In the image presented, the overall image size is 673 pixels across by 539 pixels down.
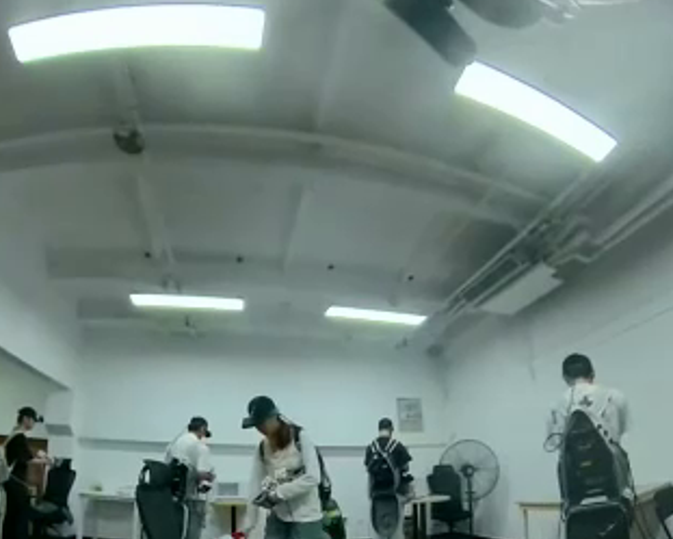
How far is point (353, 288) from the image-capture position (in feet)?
13.773

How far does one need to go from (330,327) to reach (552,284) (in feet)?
9.784

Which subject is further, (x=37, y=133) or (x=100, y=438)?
(x=100, y=438)

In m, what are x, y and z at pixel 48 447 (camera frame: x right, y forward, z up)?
(-3.920, 2.929, -2.143)

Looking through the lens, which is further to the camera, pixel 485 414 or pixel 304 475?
pixel 485 414

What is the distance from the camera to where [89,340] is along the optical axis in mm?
3941

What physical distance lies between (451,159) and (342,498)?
440.5cm

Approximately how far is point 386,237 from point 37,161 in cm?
344.7

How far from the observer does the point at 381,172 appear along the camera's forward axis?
118.07 inches

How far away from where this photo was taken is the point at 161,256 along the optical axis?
3.451 meters

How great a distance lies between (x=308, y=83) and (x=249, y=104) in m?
0.463

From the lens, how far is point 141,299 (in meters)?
3.163

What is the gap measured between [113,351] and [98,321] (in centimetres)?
50.3

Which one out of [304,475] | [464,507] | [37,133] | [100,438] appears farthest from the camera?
[464,507]

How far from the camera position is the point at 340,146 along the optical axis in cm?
277.3

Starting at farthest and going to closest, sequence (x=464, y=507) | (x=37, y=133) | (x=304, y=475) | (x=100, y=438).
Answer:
(x=464, y=507)
(x=100, y=438)
(x=37, y=133)
(x=304, y=475)

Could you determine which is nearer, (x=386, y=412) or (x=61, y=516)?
(x=61, y=516)

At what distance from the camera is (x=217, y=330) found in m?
4.516

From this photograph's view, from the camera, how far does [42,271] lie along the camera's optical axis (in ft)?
9.965

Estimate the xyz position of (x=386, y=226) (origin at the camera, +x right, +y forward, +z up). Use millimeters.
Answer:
(526, 3656, 465)

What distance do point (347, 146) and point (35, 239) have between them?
3.450 m

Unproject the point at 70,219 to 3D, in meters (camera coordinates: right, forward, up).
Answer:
(-2.733, 2.922, 0.726)

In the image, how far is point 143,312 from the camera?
13.463 ft
